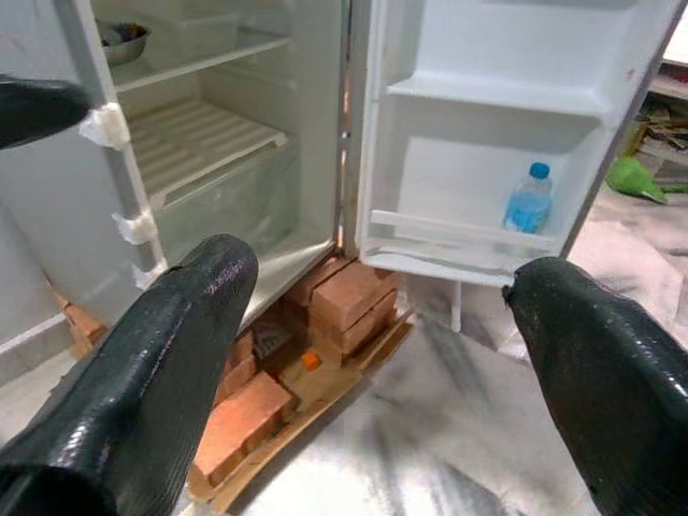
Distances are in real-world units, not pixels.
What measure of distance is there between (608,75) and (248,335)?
0.718 m

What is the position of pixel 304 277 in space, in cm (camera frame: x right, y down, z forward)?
(-7.9, 5.4, 93.1)

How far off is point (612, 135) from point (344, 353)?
63.2 centimetres

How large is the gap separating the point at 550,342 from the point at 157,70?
631 mm

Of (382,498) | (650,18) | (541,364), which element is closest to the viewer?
(541,364)

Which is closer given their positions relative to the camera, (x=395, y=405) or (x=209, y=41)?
(x=209, y=41)

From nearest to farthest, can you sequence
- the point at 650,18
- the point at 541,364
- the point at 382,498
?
the point at 541,364 → the point at 650,18 → the point at 382,498

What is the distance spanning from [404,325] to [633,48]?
713mm

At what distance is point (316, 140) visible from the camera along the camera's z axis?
0.825 m

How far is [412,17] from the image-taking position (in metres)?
0.630

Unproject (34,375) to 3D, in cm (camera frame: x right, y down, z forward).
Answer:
(-65.5, 26.3, 93.3)

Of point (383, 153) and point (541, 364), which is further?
point (383, 153)

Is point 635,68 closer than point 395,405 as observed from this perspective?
Yes

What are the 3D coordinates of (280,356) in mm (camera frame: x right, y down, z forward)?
(-140, 235, 990)

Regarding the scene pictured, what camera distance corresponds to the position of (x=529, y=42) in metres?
0.629

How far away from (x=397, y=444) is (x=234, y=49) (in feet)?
2.538

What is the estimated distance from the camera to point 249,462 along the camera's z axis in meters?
0.796

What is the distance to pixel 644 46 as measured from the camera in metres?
0.545

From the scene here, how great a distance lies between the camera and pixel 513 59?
64.6cm

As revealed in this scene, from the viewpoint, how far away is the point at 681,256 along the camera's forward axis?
4.564ft

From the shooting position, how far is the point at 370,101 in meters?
0.649

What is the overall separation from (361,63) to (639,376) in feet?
2.312

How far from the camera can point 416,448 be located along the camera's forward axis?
2.851 ft
